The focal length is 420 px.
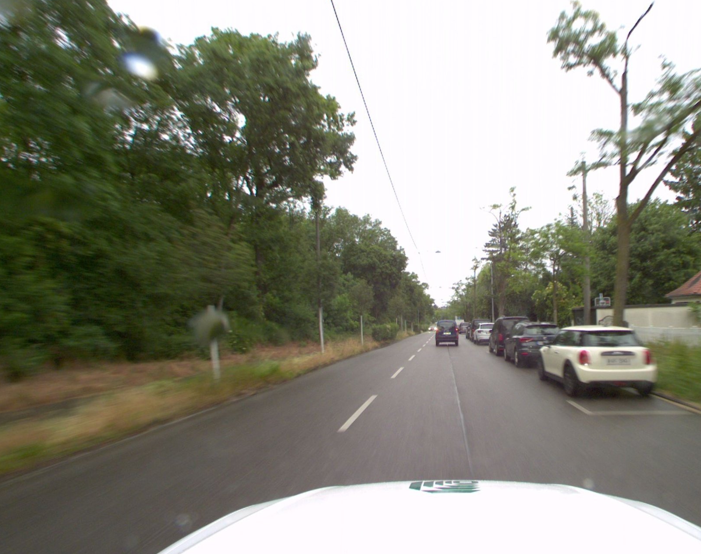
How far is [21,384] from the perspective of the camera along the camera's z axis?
13.1 meters

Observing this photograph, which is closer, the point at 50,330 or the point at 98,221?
the point at 50,330

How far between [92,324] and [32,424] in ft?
41.7

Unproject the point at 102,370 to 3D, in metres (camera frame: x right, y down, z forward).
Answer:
(-7.66, 3.06, 15.28)

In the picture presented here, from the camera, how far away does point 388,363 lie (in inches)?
659

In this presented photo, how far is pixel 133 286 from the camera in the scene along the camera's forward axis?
706 inches

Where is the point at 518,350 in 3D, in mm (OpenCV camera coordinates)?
(5600, 2356, 12979)

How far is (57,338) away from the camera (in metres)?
16.2

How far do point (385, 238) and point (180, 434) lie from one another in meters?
71.2

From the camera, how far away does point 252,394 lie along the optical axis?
36.0ft

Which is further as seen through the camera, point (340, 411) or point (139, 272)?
point (139, 272)

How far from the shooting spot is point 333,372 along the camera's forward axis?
15.0 m

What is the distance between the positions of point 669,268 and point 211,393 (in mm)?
34399

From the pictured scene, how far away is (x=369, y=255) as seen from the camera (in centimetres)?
6556

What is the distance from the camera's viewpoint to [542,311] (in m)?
32.2

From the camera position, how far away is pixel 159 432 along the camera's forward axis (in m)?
7.75

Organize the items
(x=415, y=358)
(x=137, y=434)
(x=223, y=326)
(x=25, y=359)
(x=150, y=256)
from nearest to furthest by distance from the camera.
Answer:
(x=137, y=434), (x=25, y=359), (x=150, y=256), (x=415, y=358), (x=223, y=326)

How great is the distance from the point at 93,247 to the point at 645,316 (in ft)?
83.1

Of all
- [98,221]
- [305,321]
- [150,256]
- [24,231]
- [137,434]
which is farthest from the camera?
[305,321]

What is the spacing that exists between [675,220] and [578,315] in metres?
14.4

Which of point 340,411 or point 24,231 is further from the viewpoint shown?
point 24,231

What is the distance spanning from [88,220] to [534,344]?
1596 cm

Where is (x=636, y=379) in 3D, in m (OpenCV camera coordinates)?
(5.52, 1.93, 7.06)
